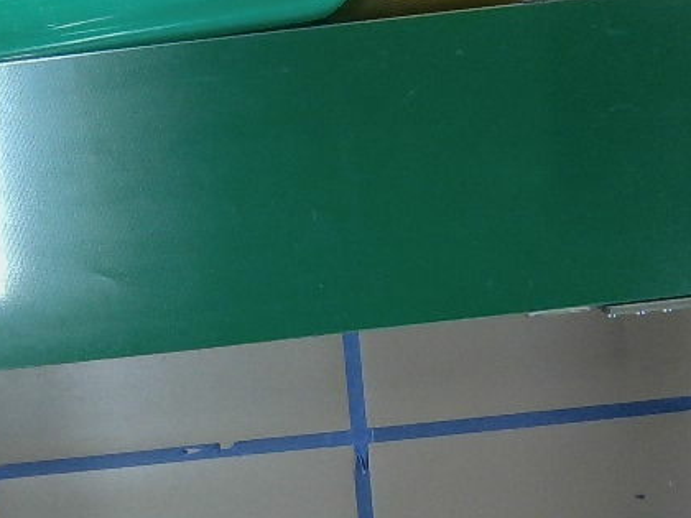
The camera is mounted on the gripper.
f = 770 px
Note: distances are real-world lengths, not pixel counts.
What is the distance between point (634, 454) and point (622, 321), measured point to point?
They're about 9.0 centimetres apart.
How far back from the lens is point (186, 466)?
Roughly 48.0 centimetres from the viewpoint.
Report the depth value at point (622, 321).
Depth: 46.7 centimetres.
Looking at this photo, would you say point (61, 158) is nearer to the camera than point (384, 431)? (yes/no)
Yes.
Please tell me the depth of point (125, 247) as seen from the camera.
That's 37.7 centimetres.
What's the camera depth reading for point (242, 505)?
The camera is 48.8 centimetres from point (242, 505).
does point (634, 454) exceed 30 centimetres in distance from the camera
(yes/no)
Yes.
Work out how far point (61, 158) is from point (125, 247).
Roughly 5.2 centimetres.
